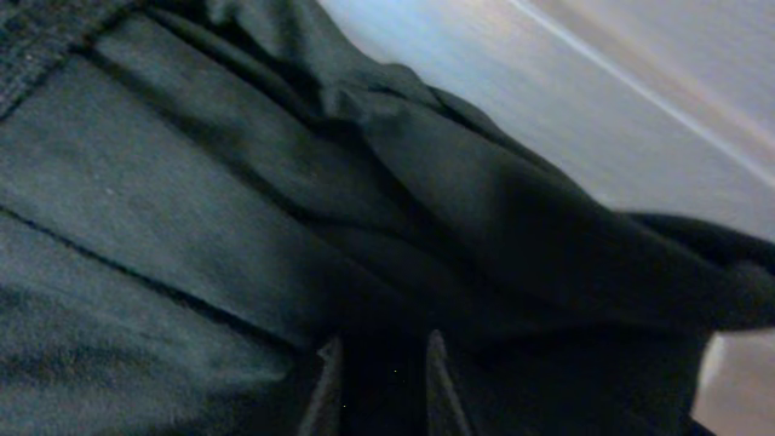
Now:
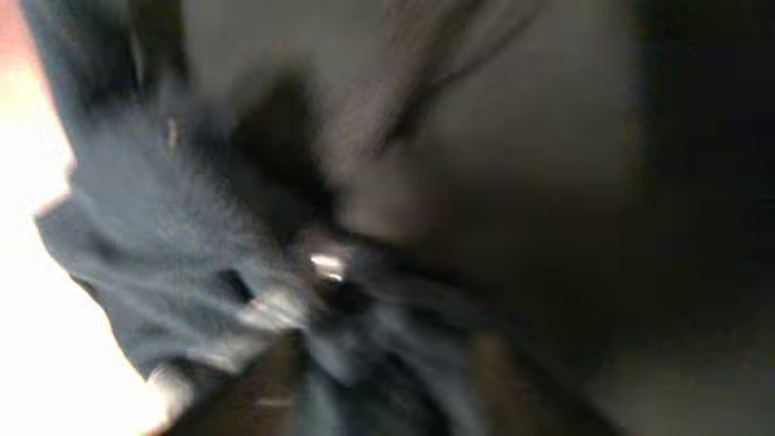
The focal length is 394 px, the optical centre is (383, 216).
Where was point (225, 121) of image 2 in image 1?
out of view
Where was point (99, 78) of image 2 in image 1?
out of view
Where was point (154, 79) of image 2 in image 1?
out of view
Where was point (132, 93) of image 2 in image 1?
out of view
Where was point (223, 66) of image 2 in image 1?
out of view
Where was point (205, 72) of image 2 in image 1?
out of view
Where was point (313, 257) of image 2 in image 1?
out of view
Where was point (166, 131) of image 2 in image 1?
out of view
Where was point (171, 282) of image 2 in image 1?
out of view
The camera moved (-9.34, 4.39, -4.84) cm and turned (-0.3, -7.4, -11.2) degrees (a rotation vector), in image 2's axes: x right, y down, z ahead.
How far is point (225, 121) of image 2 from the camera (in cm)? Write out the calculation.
In image 1: out of view, so can't triangulate
Estimated depth ≈ 13.6 cm
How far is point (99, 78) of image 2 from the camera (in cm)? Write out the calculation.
In image 1: out of view, so can't triangulate
Estimated depth ≈ 13.9 cm
